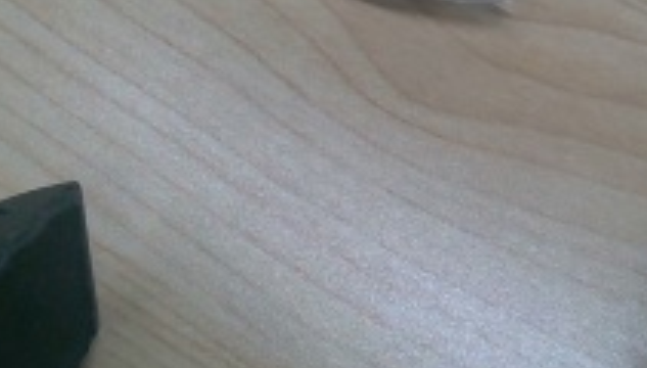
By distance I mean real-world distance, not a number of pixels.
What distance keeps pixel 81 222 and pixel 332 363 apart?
0.039 m

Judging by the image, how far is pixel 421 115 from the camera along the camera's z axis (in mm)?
112

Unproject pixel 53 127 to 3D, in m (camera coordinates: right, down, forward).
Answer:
(-0.045, -0.010, 0.115)

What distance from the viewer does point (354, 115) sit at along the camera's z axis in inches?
4.44

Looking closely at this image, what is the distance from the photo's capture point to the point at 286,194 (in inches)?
4.22

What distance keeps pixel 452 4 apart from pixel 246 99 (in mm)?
42

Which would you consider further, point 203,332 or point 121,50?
point 121,50

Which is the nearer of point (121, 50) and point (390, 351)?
point (390, 351)

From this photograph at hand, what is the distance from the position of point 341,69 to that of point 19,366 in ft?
0.229

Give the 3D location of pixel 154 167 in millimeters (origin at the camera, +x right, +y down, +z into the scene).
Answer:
(-27, -3, 110)

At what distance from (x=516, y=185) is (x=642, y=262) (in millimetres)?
22

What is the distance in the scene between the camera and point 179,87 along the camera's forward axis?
11.7cm

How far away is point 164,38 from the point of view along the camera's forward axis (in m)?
0.122

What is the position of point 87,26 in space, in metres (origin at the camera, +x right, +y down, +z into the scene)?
(-0.043, -0.029, 0.123)

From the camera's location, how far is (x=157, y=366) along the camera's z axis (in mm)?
97

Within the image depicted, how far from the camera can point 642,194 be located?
104 mm

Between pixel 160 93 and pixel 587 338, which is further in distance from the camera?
pixel 160 93

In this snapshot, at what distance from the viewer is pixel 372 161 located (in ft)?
0.357

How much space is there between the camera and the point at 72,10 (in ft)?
0.411

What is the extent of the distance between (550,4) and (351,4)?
37 mm
